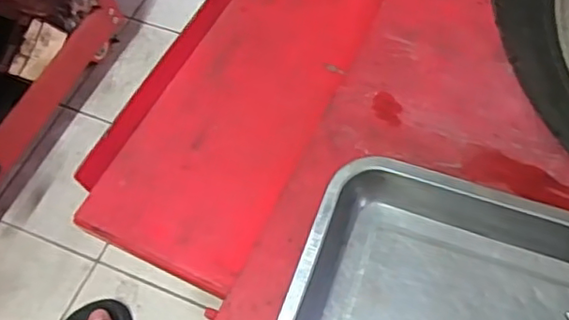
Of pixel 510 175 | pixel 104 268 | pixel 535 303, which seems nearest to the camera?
pixel 535 303

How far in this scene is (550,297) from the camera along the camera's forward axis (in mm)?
478

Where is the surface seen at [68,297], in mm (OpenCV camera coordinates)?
(-295, 185, 889)

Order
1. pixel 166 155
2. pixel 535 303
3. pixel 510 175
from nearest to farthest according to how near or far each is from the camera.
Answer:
pixel 535 303
pixel 510 175
pixel 166 155

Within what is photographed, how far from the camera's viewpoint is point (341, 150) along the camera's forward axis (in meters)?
0.557

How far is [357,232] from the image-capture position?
0.517m

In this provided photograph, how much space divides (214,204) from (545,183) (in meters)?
0.298

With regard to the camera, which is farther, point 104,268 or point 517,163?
point 104,268

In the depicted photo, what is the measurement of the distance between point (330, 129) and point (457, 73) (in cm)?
14.3

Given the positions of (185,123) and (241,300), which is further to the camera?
(185,123)

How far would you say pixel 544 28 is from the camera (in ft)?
1.360

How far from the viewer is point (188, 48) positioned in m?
0.645

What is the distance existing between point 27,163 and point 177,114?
0.480m

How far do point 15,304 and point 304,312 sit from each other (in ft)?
1.881

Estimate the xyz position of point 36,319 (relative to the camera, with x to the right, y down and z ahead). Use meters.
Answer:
(-0.333, 0.211, 0.879)

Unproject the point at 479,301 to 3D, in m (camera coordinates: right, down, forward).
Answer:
(0.157, 0.112, 0.485)

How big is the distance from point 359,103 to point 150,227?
0.224 metres

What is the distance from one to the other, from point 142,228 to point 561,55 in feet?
1.261

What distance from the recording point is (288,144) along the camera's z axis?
56.9cm

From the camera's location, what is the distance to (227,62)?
635mm

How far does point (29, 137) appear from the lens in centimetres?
94.4

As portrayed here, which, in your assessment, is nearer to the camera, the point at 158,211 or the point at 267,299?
the point at 267,299

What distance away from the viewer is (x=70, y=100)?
103.8 centimetres
